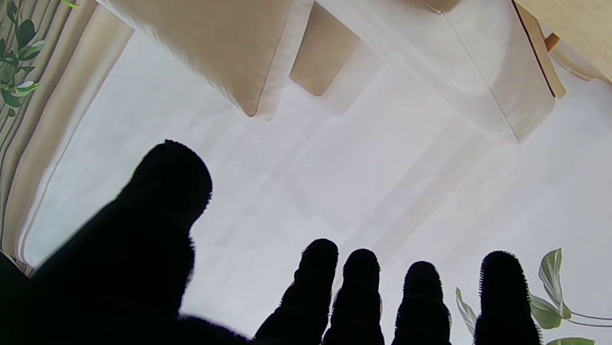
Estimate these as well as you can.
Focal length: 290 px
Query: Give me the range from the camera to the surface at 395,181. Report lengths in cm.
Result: The camera is 51.1 cm from the surface at 395,181.
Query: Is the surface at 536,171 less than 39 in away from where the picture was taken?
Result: Yes.
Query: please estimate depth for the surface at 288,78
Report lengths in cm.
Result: Somewhere near 50.5 cm.
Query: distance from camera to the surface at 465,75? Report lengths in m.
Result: About 0.454 m.
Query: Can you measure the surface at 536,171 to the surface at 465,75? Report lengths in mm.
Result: About 187 mm, straight-line.
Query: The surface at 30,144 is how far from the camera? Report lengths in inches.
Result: Approximately 25.9 in.
